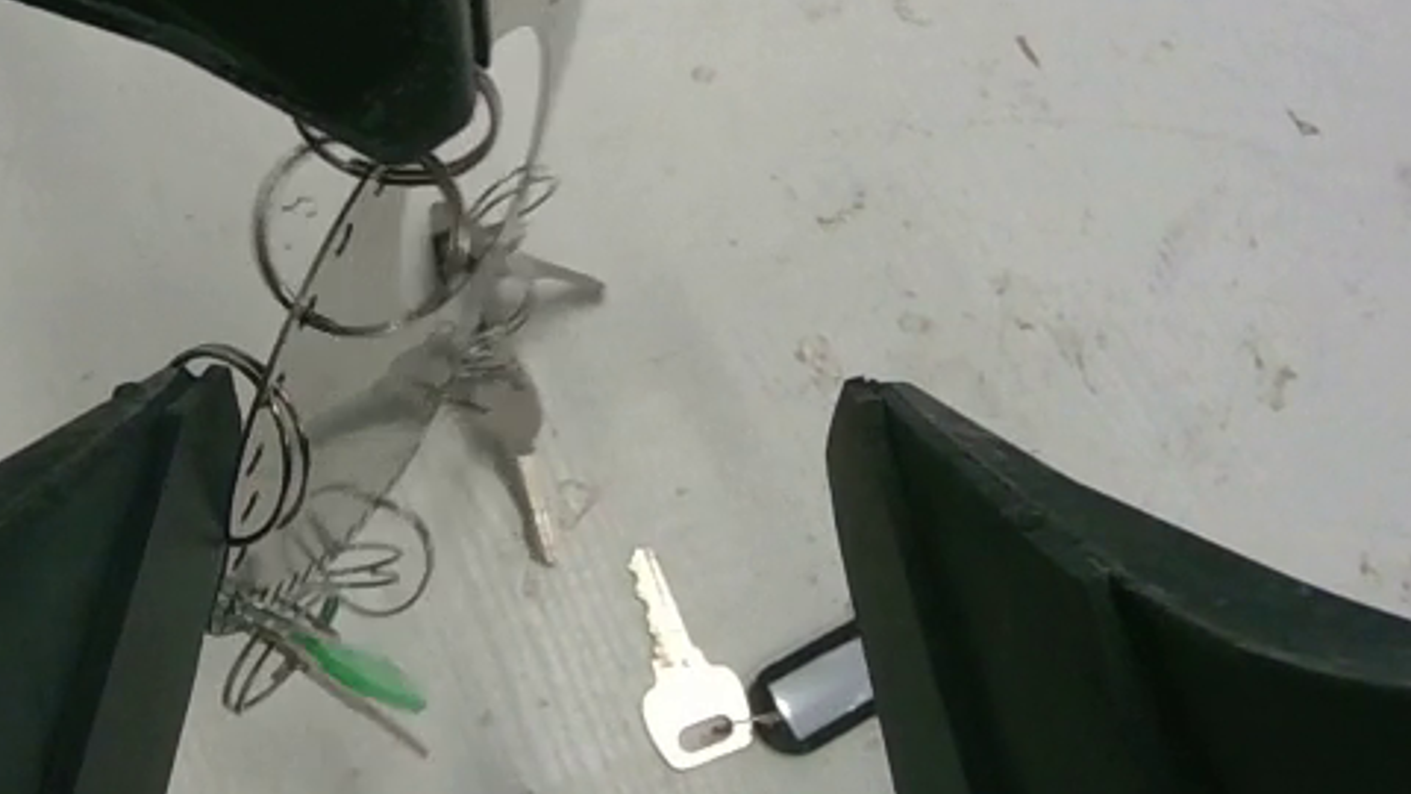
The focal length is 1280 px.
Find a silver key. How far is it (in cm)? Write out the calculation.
Pixel: (698, 719)
Edges: (635, 588), (719, 756)
Apparent size = sqrt((719 - 635)^2 + (756 - 588)^2) = 188 px
Actual size ≈ 4.4 cm
Distance from the camera = focal length * actual size / apparent size = 1280 * 4.4 / 188 = 30.0 cm
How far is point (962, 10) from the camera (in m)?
0.420
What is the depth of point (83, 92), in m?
0.372
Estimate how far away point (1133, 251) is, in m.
0.382
